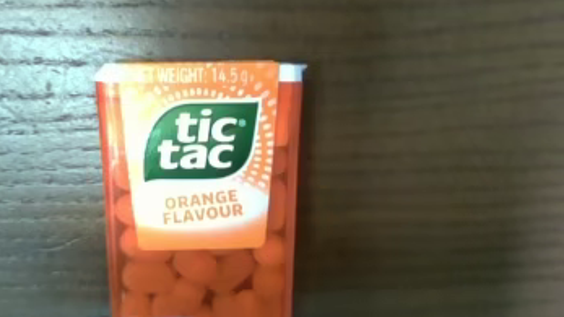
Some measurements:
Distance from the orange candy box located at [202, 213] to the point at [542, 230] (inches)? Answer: 3.2 inches
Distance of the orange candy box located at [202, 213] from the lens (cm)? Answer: 9.7 centimeters
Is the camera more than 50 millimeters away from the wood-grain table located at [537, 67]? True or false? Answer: True
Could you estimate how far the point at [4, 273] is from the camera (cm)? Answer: 10.8 centimeters
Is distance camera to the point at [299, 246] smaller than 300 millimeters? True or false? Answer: True
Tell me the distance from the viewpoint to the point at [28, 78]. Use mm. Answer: 102 millimeters
